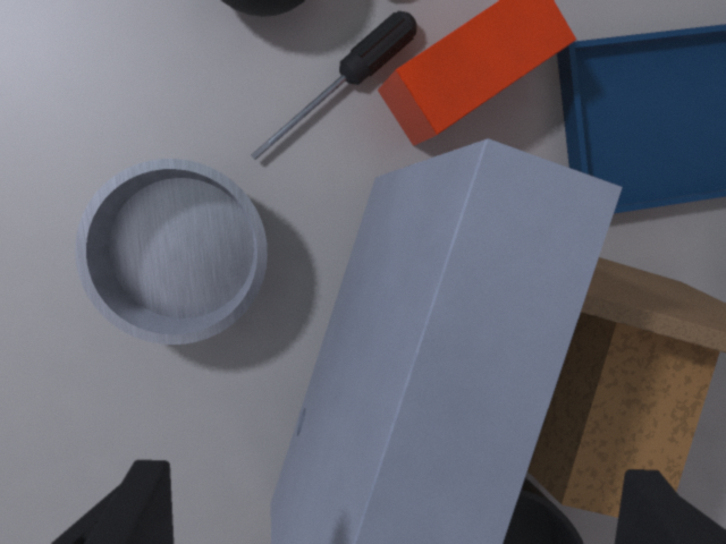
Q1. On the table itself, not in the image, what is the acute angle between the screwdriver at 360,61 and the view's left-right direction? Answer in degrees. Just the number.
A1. 41

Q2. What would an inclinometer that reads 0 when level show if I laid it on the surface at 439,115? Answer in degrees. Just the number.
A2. 0

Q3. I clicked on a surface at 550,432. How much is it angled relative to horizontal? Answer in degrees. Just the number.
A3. 90

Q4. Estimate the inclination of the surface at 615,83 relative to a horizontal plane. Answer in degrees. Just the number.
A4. 0

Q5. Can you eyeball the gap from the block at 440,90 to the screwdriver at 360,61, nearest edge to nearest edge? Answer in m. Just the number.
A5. 0.006

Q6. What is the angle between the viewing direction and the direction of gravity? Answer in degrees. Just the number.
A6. 10

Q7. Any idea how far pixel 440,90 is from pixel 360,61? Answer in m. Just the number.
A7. 0.047

